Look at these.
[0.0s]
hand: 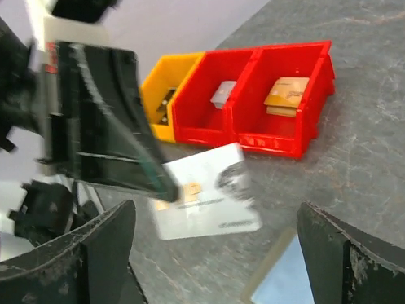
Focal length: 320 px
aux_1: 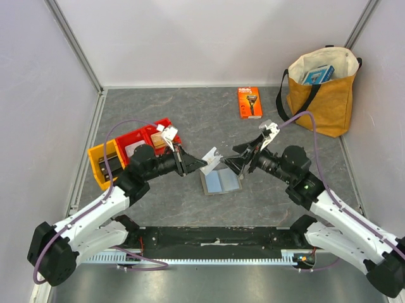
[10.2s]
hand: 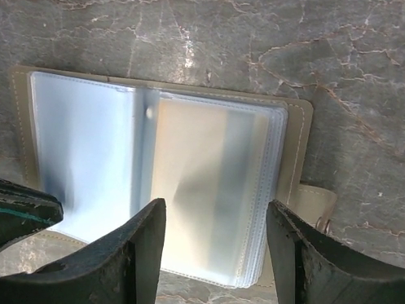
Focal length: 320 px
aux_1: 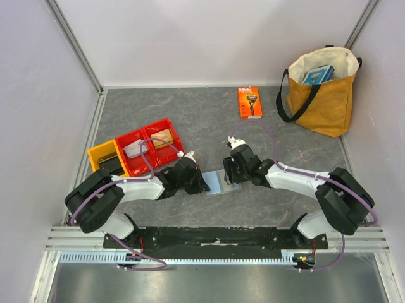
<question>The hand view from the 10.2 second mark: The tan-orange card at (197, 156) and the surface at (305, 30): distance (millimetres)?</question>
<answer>Somewhere around 76 millimetres.</answer>
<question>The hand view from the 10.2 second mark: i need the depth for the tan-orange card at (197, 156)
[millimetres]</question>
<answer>Its depth is about 158 millimetres.</answer>
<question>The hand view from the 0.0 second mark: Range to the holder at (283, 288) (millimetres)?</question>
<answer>338 millimetres, roughly.</answer>
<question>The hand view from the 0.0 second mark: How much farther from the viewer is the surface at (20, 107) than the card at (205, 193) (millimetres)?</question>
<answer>67 millimetres farther.</answer>
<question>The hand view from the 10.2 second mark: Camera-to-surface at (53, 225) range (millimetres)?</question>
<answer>The camera is 196 millimetres from the surface at (53, 225).</answer>
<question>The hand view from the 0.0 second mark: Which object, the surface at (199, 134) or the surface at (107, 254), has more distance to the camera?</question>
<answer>The surface at (199, 134) is deeper.</answer>
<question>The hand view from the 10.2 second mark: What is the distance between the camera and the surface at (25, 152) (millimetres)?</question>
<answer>The surface at (25, 152) sits about 196 millimetres away.</answer>
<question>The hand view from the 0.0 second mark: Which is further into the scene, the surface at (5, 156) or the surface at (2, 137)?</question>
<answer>The surface at (5, 156) is the more distant one.</answer>
